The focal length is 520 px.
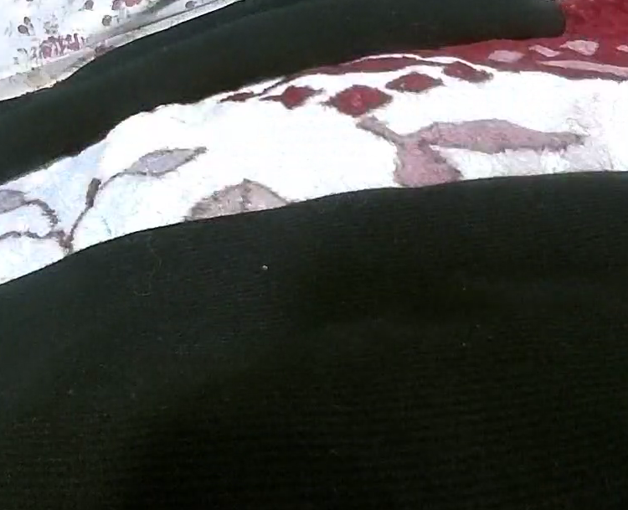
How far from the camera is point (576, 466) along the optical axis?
0.06 m

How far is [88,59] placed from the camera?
336 mm

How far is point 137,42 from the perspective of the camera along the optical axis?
0.32 m

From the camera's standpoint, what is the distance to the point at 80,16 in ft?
1.07

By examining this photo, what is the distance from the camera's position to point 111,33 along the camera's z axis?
329mm

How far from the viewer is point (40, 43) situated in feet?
1.10
